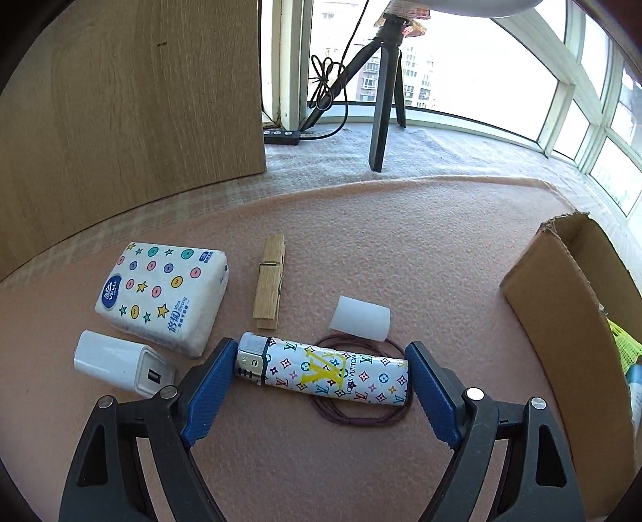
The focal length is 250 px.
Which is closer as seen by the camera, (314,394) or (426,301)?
(314,394)

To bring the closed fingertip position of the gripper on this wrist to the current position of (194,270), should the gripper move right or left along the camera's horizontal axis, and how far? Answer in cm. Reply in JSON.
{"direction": "left", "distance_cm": 6.4}

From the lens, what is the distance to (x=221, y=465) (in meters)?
0.081

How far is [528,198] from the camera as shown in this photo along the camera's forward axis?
25.4 cm

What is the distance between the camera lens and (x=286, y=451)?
0.090 meters

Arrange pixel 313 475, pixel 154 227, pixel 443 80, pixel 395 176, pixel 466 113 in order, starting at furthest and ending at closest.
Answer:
1. pixel 466 113
2. pixel 443 80
3. pixel 395 176
4. pixel 154 227
5. pixel 313 475

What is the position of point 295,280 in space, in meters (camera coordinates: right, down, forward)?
(-0.016, 0.004, 0.148)

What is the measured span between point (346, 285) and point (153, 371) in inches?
4.52

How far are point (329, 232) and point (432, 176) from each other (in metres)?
0.152

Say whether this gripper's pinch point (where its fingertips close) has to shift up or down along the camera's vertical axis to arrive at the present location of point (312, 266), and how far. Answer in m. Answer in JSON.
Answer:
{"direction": "up", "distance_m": 0.039}

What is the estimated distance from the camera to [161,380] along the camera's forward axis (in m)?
0.091

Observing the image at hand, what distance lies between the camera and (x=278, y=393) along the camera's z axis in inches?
4.21

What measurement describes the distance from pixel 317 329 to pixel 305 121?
0.928ft

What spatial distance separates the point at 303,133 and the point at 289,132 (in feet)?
0.110

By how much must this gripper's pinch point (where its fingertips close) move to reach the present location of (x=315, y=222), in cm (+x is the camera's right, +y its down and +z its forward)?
(-0.5, -7.2, 4.9)

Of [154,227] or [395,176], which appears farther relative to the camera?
[395,176]

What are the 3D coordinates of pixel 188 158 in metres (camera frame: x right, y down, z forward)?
(-0.122, -0.105, 0.184)

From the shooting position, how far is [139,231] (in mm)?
168

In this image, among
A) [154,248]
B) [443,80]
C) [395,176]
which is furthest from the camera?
[443,80]

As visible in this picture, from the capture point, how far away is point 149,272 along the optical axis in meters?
0.109

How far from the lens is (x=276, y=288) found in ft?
0.436

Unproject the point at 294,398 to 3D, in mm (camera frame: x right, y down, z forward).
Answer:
(-13, 59, 106)

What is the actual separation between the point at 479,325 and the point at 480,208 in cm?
14.5

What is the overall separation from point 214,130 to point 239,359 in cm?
19.0

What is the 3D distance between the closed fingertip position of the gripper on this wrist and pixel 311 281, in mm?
35

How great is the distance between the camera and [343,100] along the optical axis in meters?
0.328

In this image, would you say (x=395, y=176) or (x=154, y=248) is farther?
(x=395, y=176)
